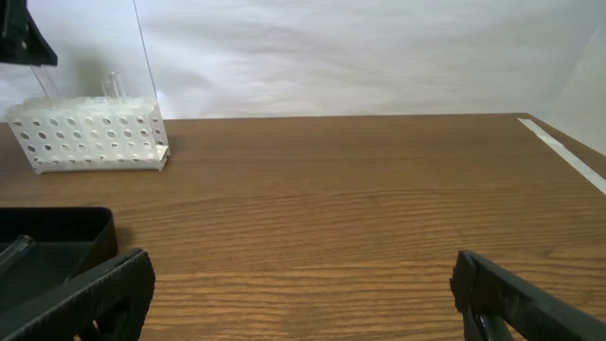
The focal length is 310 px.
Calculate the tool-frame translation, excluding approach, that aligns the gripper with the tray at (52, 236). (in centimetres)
Go 27 cm to the left and 14 cm down.

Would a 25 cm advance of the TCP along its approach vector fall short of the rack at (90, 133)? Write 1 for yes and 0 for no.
1

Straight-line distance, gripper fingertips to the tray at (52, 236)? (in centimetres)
Close to 36 cm.

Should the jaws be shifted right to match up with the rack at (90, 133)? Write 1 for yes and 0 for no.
0

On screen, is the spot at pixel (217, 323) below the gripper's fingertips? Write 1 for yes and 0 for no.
1.

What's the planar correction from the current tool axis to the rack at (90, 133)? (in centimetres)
Aligning the claw with the rack at (90, 133) in the tool frame takes 30 cm to the left and 8 cm down.

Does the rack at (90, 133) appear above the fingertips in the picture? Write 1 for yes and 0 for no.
1.

